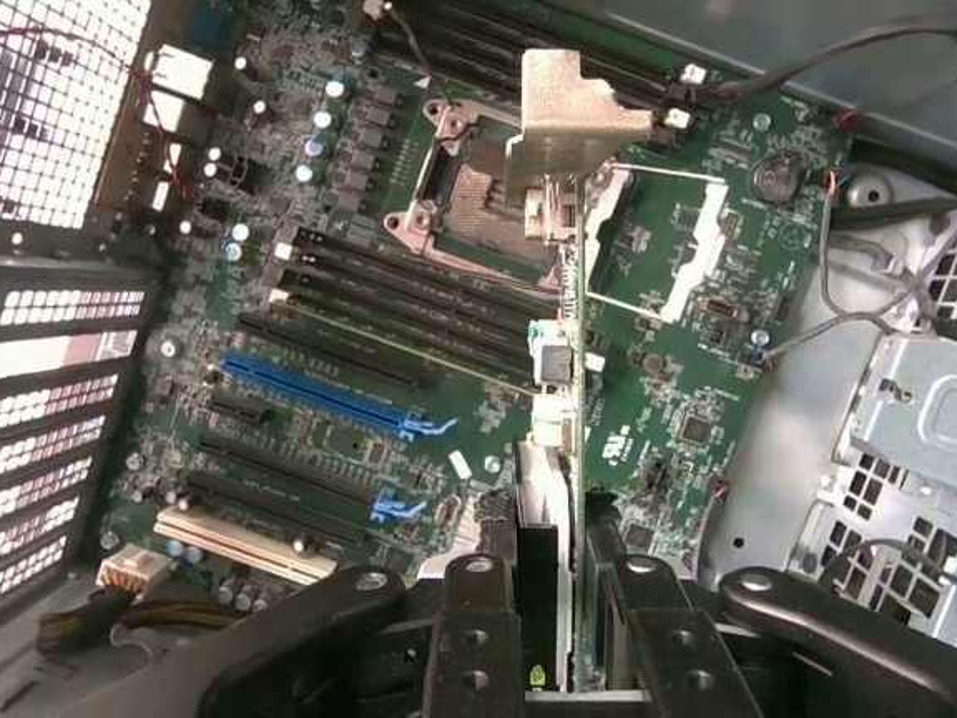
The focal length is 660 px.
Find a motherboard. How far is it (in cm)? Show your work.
Location: (348, 369)
Endpoints: (179, 226), (738, 434)
Apparent size = sqrt((738 - 179)**2 + (434 - 226)**2) = 596 px
Actual size ~ 28.0 cm
Distance from the camera = focal length * actual size / apparent size = 660 * 28.0 / 596 = 31.0 cm
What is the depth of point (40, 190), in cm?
24.5
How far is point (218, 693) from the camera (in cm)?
7.6
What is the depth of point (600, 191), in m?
0.300
